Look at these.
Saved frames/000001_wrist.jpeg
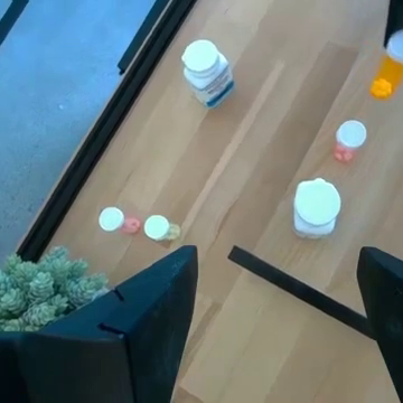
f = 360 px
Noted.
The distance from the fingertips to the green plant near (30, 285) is 315 mm.
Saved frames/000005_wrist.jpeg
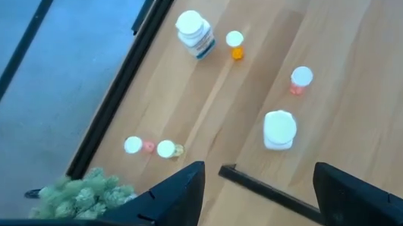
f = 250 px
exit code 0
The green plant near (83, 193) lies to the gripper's left.
